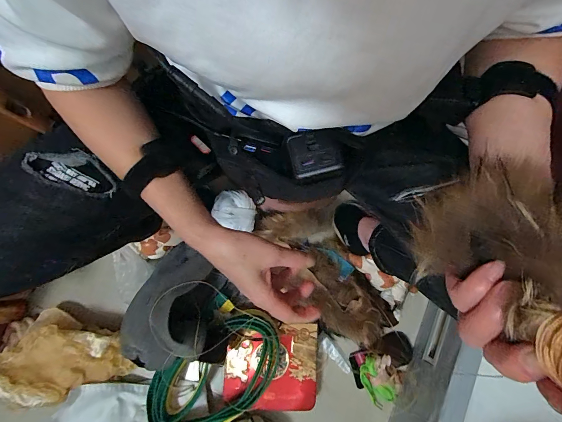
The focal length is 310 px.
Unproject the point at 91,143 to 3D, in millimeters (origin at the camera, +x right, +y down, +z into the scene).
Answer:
(-177, -64, 301)

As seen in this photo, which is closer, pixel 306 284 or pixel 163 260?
pixel 306 284

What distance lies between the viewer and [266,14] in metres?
0.171

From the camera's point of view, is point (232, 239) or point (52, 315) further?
point (52, 315)

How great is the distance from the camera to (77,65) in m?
0.249

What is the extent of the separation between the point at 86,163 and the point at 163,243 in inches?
12.52

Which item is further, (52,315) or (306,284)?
(52,315)

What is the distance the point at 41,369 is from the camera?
2.026 ft

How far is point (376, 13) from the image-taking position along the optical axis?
17.4 centimetres

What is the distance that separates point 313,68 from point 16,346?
2.354 feet

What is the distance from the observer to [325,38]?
186mm

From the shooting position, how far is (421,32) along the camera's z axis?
0.600ft

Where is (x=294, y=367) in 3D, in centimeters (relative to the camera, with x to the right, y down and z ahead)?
(2.7, 28.8, 59.8)

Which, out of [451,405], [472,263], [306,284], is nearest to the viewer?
[472,263]

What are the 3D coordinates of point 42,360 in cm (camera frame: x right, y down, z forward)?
(-44.1, 27.5, 62.1)

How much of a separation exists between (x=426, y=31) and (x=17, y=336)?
0.813 meters

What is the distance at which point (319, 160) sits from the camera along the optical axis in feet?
0.993

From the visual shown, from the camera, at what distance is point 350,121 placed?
0.263 metres

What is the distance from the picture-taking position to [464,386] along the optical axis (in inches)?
18.23

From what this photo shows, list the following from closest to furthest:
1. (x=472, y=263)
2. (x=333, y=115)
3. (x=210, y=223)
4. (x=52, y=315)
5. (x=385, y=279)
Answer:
(x=472, y=263), (x=333, y=115), (x=210, y=223), (x=385, y=279), (x=52, y=315)

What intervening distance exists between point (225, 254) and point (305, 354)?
39.0cm

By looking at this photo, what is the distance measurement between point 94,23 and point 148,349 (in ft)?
1.819

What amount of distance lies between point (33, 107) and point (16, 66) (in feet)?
0.709
